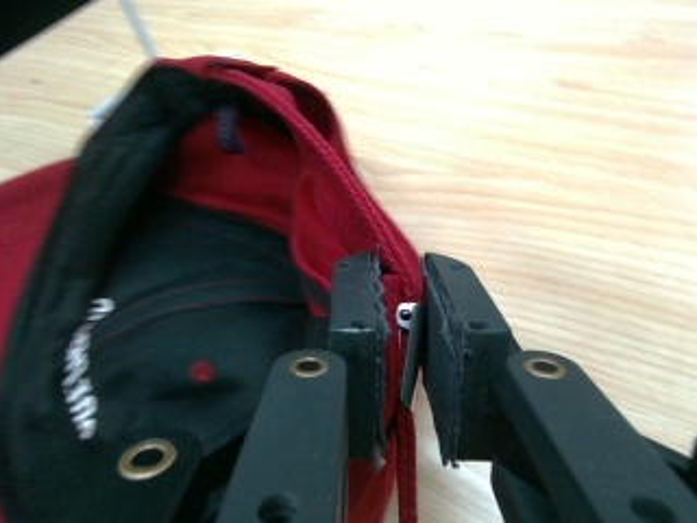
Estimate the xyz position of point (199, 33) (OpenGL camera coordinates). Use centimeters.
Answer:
(-13.5, 20.6, -42.8)

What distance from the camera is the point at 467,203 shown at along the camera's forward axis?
9.10 inches

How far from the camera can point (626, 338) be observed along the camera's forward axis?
17.2cm

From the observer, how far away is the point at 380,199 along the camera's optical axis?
245 millimetres

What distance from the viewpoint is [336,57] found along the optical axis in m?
0.350

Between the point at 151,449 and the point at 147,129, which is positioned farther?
the point at 147,129

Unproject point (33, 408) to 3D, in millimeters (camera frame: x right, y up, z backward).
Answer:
(-125, -58, -189)

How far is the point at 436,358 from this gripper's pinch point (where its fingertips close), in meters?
0.027

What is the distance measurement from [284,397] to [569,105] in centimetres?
26.4

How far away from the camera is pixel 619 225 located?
205 mm

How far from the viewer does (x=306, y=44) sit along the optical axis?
373 millimetres

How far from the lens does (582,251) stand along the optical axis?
20.0cm

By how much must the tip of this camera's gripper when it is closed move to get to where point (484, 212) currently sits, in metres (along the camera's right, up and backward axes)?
(0.054, 0.030, -0.113)

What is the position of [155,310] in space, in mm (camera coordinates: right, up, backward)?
(-82, -21, -204)

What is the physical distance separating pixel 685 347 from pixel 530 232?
7.4 cm

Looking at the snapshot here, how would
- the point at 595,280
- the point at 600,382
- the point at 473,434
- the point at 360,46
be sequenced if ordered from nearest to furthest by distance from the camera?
the point at 473,434
the point at 600,382
the point at 595,280
the point at 360,46

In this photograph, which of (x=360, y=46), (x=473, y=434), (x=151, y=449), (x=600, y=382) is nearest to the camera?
(x=151, y=449)

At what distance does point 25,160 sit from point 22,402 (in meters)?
0.225

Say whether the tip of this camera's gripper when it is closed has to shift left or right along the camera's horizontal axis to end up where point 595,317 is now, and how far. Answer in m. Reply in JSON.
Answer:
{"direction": "right", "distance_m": 0.085}

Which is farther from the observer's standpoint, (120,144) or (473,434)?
(120,144)

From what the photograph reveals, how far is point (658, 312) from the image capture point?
0.176 meters

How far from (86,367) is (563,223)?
0.215 meters

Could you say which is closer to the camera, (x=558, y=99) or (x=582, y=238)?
(x=582, y=238)

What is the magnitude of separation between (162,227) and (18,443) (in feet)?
0.340

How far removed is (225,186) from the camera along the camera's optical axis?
22.0 centimetres

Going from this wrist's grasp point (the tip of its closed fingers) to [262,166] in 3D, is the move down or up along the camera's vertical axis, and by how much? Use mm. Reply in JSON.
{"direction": "up", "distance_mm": 48}

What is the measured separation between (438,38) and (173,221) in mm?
235
